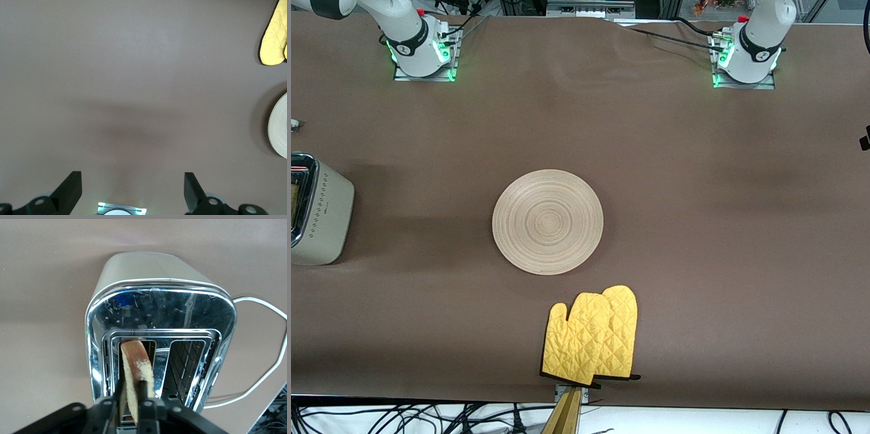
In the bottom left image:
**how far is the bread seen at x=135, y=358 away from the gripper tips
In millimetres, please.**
About 32 mm.

